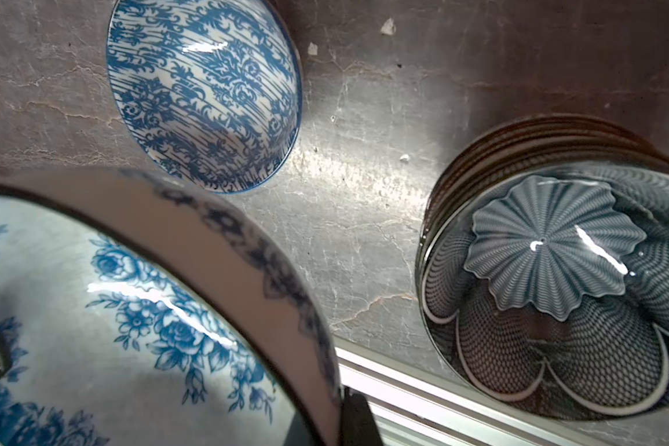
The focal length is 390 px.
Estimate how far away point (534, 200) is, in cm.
18.0
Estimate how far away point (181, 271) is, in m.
0.067
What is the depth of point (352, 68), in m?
0.242
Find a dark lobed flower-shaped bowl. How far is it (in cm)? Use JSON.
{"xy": [591, 281], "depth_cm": 18.6}
